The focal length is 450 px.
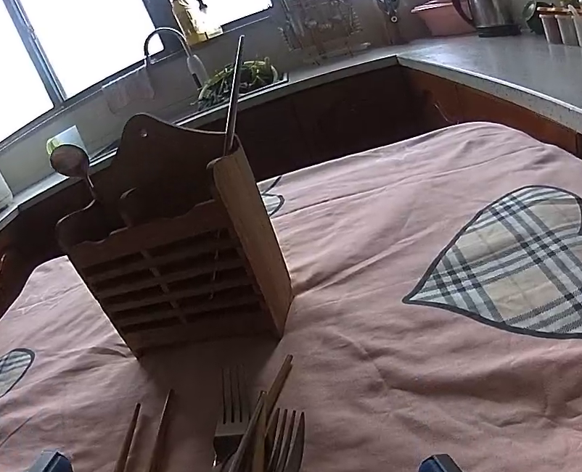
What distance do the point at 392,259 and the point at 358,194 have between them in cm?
15.9

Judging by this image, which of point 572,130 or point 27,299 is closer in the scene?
point 572,130

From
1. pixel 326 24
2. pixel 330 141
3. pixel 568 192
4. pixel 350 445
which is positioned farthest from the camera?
pixel 326 24

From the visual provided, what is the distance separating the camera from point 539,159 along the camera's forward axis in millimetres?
442

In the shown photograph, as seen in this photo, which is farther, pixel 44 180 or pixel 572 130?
pixel 44 180

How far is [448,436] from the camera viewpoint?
0.201m

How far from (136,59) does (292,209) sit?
181.2cm

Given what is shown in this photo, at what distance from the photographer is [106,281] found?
13.06 inches

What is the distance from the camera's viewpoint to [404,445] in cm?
20.7

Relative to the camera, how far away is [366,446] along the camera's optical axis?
21.4cm

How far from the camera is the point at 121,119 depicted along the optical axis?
1872mm

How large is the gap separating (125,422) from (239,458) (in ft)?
0.391

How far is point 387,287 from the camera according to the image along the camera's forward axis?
339 millimetres

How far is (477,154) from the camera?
510 mm

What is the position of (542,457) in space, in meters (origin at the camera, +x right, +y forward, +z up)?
(0.123, 0.168, -0.095)

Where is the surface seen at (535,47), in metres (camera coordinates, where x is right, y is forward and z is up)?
(0.590, 0.900, 0.485)

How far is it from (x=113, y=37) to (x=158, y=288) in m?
2.035
